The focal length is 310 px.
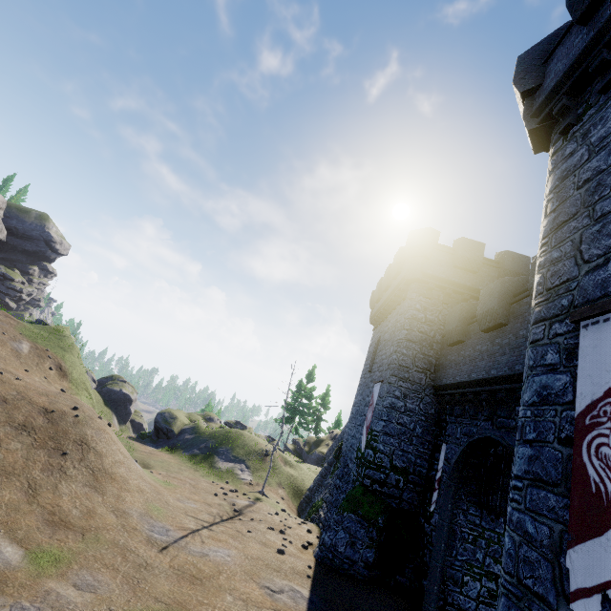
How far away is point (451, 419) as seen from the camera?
45.6ft

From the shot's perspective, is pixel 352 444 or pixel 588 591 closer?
pixel 588 591

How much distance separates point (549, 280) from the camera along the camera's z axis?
614 centimetres

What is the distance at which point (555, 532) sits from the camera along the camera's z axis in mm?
4285

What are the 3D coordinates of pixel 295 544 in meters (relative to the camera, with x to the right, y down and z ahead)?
(-0.44, 10.61, 13.55)

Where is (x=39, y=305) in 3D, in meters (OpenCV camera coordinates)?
(-69.57, 0.12, 79.94)

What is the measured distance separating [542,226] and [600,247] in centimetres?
214

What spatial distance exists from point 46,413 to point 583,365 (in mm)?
17382

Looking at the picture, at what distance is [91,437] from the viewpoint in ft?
42.7

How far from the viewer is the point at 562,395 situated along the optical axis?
4.91 m

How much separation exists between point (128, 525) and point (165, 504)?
3.29 m

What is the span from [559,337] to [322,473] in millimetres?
21665

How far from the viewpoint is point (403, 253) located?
20234 millimetres

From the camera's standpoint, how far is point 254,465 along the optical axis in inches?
928

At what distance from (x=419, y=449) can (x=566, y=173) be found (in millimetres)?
12828

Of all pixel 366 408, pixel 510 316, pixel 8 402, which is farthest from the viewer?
pixel 366 408

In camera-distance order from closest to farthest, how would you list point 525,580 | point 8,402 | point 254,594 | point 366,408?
point 525,580 < point 254,594 < point 8,402 < point 366,408

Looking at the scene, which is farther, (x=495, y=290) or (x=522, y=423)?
(x=495, y=290)

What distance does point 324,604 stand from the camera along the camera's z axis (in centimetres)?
960

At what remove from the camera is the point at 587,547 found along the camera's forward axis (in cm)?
372

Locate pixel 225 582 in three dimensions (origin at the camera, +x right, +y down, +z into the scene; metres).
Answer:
(-2.34, 8.16, 8.98)

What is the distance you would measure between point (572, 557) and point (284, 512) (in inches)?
685
